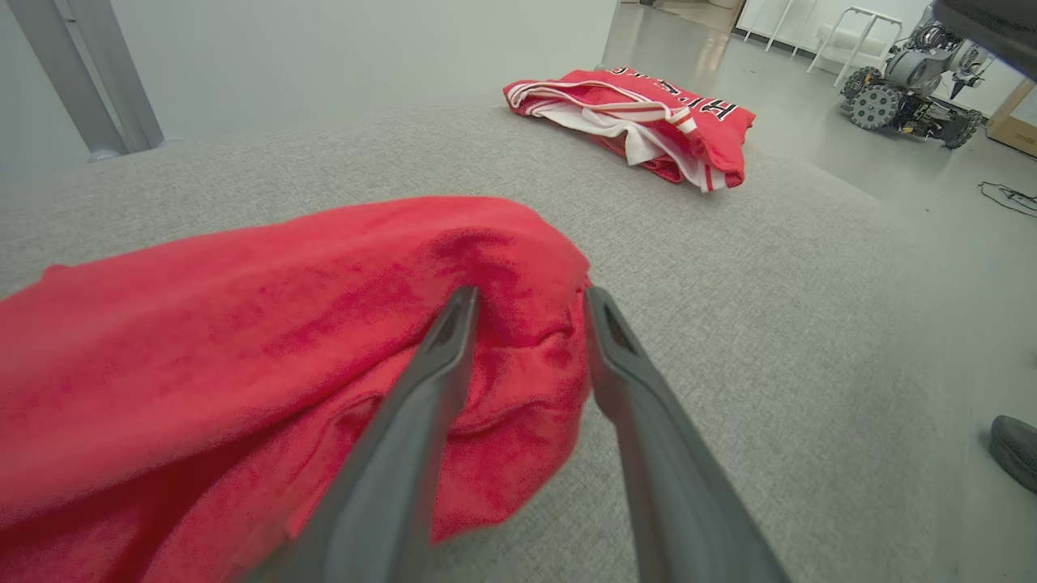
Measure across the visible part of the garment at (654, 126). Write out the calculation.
True size ~ 19.6 cm
Edges: (522, 81), (742, 156)
Apparent size = sqrt((742 - 522)**2 + (156 - 81)**2) = 232 px
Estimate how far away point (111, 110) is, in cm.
43.8
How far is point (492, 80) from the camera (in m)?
0.78
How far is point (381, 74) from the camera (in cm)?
62.4
